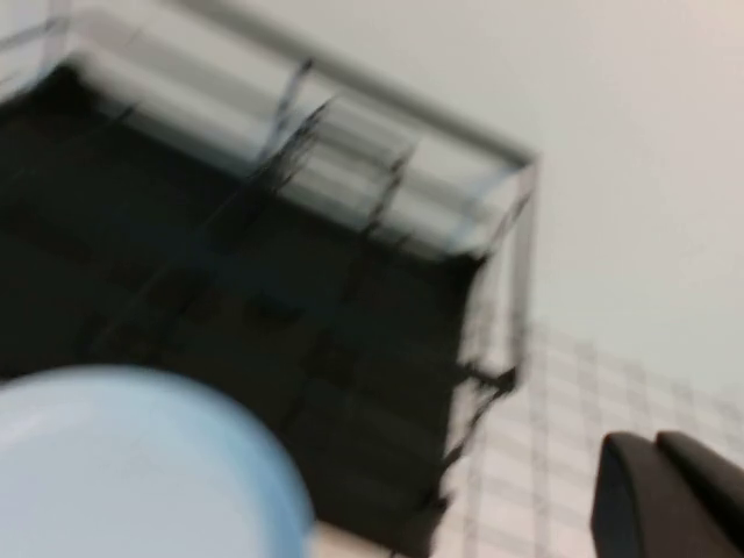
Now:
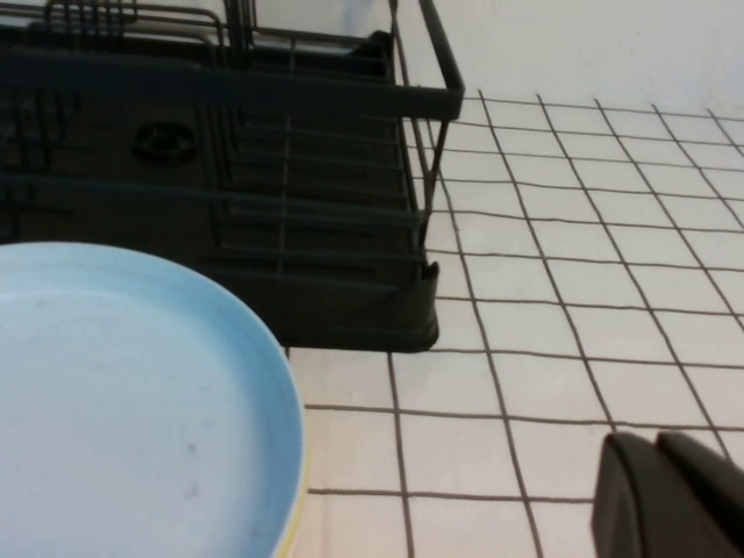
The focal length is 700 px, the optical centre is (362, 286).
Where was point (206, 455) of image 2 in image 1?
out of view
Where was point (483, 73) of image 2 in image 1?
[547, 309]
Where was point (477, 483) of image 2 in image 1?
out of view
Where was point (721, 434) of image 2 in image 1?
out of view
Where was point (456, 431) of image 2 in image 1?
out of view
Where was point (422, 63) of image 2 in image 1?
[499, 285]
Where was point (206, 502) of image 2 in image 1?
out of view
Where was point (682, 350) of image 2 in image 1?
out of view
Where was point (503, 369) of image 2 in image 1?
out of view
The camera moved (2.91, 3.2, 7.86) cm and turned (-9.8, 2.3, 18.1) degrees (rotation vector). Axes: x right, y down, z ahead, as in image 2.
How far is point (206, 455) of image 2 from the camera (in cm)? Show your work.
Match in image 1: out of view, so can't triangulate
Depth by eye ≈ 26.2 cm
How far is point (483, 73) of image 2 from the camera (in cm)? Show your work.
Match in image 1: (547, 309)
Lens distortion: small
Without the rotation = (547, 309) rotated by (9.8, -2.3, -18.1) degrees = (499, 136)
Shift in y = 136 - 73 = 63 px
Pixels from centre = 136 - 286 = -150 px
Depth = (focal length * move down - pixels from centre * move ahead) / shift = (700 * 3.2 - (-150) * 7.86) / 63 = (2240 - (-1179)) / 63 = 3419 / 63 = 54.3 cm
